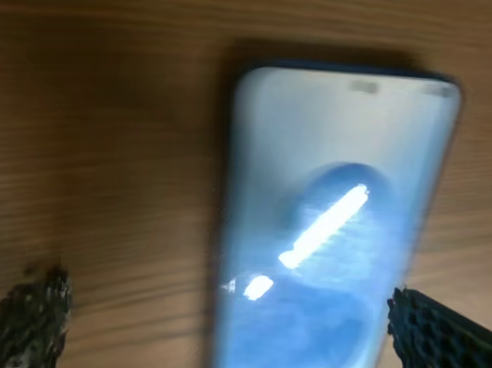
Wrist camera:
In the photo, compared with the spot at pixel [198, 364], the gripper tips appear higher.
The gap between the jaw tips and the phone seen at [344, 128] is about 6.2 centimetres.
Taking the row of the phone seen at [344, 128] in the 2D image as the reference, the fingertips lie below it.
